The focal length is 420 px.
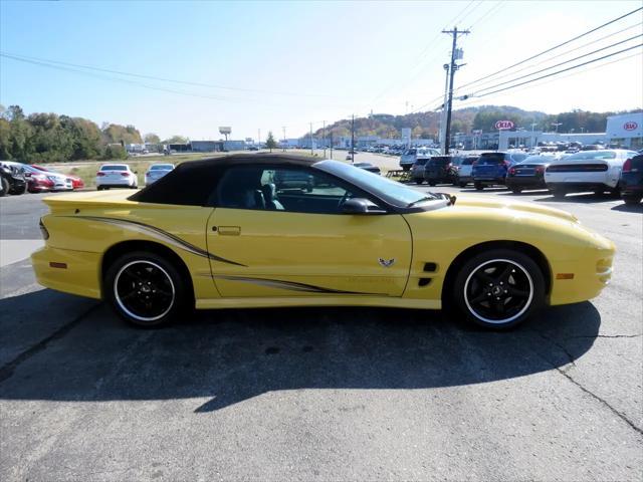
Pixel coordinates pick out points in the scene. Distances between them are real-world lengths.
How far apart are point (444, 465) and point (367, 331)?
4.90 feet

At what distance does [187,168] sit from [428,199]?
2.18 m

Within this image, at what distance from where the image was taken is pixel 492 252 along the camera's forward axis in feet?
10.6

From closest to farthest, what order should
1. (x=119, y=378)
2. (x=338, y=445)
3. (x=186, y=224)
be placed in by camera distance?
(x=338, y=445) → (x=119, y=378) → (x=186, y=224)

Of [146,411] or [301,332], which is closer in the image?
[146,411]

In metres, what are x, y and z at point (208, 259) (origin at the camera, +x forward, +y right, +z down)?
(3.40, -0.92, 0.15)

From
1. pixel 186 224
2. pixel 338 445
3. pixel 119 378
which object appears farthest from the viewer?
pixel 186 224

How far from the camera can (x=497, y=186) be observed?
20297 mm

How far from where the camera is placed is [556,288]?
3.29m

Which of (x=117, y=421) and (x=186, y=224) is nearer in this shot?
(x=117, y=421)

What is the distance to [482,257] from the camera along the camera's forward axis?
10.7 feet

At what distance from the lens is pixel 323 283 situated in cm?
334

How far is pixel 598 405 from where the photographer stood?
2436 mm

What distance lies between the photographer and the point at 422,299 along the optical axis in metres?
3.33

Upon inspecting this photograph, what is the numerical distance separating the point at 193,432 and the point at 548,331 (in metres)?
2.77

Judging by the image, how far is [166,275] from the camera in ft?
11.6

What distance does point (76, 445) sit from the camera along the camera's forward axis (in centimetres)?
220

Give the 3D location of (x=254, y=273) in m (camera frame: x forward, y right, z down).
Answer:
(3.37, -0.54, 0.27)

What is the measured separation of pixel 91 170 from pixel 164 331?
44449 mm

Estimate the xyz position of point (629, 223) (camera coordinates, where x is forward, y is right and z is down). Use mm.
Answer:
(8305, 6157, -352)

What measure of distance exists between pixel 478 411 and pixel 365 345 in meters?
1.00

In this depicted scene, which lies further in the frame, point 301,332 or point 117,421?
point 301,332

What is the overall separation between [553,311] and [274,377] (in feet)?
8.51
